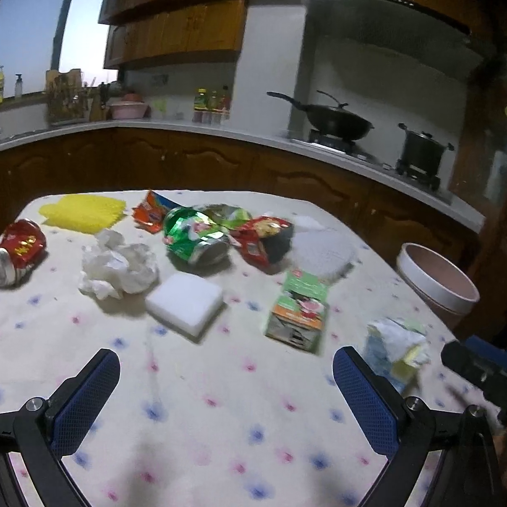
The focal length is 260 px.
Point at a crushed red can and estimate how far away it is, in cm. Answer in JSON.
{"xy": [5, 265], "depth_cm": 21.0}
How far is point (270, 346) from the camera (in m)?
0.22
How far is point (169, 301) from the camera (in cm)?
22.5
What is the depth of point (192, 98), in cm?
145.4
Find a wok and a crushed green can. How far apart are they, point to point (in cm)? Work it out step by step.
Wok: pixel (336, 121), depth ≈ 89.4 cm
Crushed green can: pixel (196, 239), depth ≈ 29.7 cm
Offset in the image plane ≈ 80.1 cm
Depth offset = 89.4 - 29.7 = 59.7 cm
Straight-line distance = √(offset in the image plane² + depth offset²) = √(80.1² + 59.7²) = 99.9 cm
